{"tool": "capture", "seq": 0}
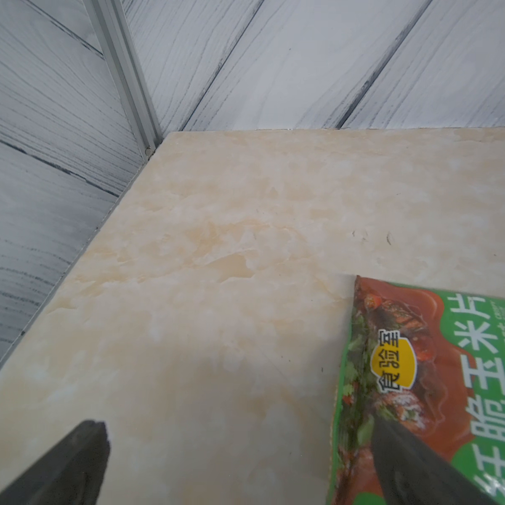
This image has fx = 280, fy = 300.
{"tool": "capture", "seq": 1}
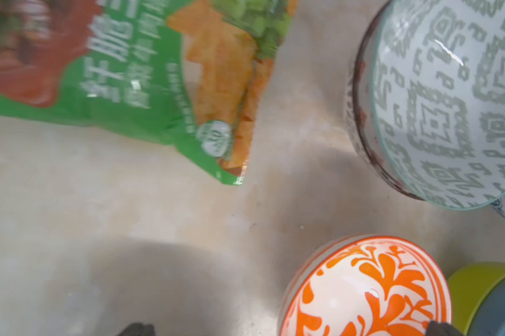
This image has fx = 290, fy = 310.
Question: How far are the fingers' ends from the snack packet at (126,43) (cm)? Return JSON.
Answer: {"answer_cm": 13.0}

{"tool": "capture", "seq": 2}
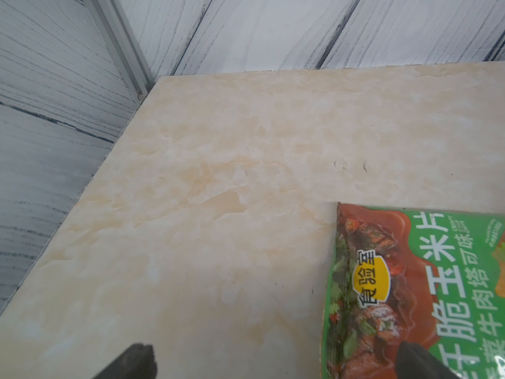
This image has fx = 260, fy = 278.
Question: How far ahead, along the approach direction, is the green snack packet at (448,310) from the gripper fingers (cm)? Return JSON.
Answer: {"answer_cm": 2.8}

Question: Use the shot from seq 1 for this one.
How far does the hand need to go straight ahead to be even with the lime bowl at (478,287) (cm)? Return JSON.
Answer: {"answer_cm": 8.5}

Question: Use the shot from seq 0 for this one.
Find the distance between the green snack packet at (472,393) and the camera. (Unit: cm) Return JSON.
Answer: {"answer_cm": 12.6}

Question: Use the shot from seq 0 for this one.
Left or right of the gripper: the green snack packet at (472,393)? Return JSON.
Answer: {"answer": "right"}

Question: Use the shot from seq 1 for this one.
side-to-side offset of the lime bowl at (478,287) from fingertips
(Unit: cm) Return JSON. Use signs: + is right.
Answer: {"right_cm": 14.3}

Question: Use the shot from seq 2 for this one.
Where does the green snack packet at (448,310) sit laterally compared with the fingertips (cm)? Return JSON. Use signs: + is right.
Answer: {"right_cm": 9.1}

